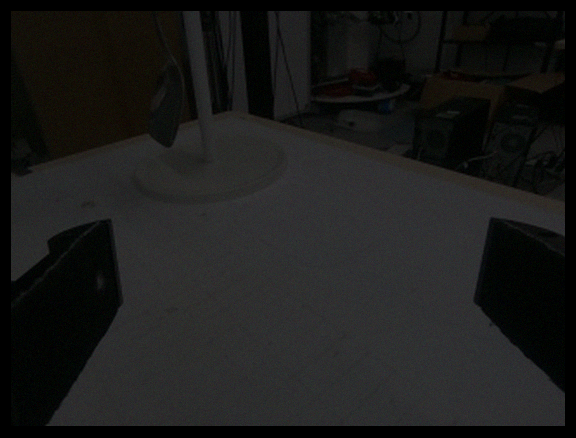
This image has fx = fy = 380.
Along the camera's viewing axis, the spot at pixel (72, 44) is 155.0cm out.
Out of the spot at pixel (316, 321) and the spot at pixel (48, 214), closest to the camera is the spot at pixel (316, 321).
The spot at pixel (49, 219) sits 41.2cm from the camera.
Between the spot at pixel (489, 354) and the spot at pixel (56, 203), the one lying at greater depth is the spot at pixel (56, 203).
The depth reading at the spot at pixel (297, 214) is 40.4cm.
